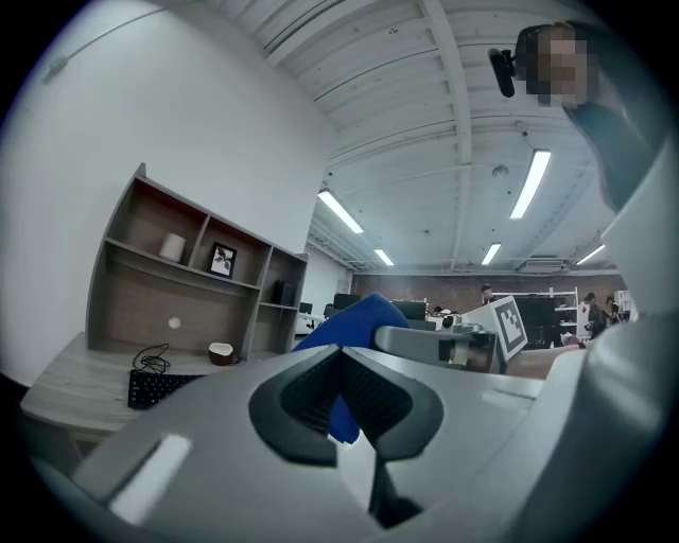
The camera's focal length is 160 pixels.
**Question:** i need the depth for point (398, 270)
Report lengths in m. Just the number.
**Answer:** 5.317

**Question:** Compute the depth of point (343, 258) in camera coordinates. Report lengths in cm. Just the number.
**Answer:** 518.3

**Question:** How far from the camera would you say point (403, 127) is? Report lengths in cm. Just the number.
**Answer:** 133.9

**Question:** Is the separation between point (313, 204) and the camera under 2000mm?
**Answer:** Yes

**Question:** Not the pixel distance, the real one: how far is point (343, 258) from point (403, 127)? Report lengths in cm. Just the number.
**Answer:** 406.0

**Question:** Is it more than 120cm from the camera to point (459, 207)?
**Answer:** Yes

